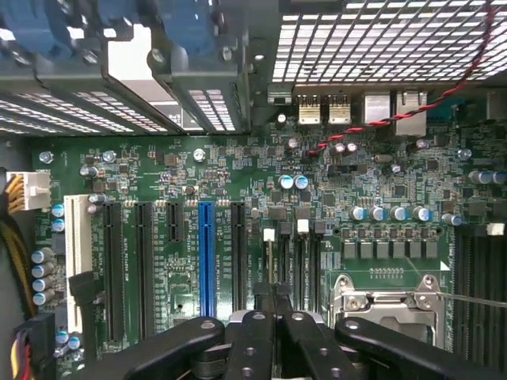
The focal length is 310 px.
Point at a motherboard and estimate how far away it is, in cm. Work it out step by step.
Pixel: (178, 222)
Opposite edges: (51, 253), (454, 229)
Apparent span = √((454 - 51)² + (253 - 229)²) = 404 px
Physical span ≈ 26.4 cm
Depth = focal length × physical span / apparent span = 310 × 26.4 / 404 = 20.3 cm
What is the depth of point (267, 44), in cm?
11.6
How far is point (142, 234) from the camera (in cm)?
19.5
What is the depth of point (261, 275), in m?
0.203
